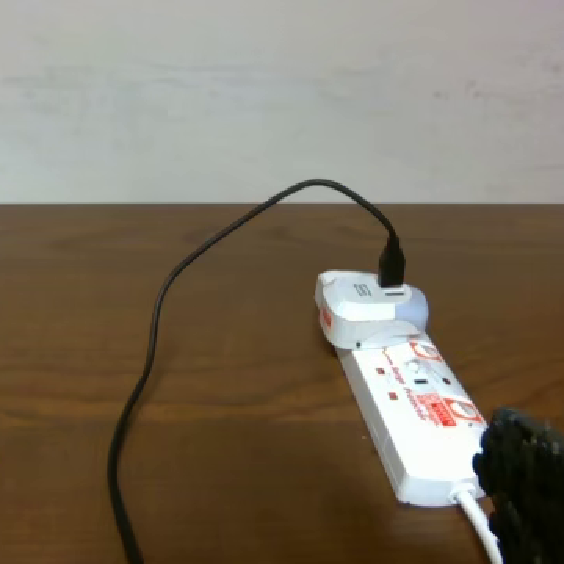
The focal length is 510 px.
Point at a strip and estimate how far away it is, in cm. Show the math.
Location: (415, 403)
Opposite edges: (370, 435), (466, 392)
Size in pixels = sqrt((466 - 370)^2 + (435 - 392)^2) = 105 px
Real size ≈ 6.3 cm
Depth = focal length * real size / size in pixels = 510 * 6.3 / 105 = 30.6 cm
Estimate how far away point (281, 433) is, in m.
0.310
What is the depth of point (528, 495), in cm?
7.9
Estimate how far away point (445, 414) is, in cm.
28.8
